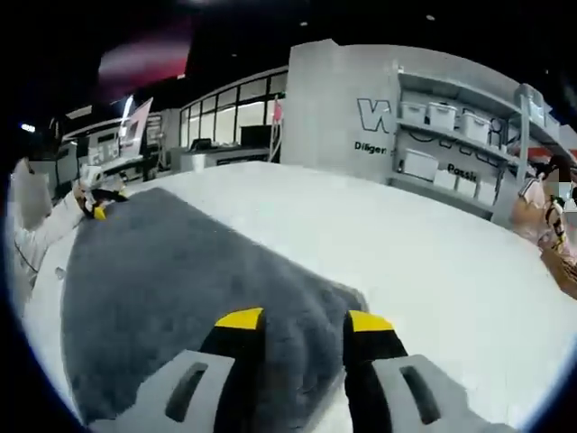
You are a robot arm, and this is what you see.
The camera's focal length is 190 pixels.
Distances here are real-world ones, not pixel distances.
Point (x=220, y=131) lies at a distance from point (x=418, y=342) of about 5.603m.
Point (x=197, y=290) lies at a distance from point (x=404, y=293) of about 0.241m.
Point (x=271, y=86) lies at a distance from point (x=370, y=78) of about 2.263m.
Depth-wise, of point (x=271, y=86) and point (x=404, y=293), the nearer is point (x=404, y=293).
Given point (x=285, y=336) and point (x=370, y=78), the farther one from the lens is point (x=370, y=78).
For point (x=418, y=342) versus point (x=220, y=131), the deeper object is point (x=220, y=131).
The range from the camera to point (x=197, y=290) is 0.176m.
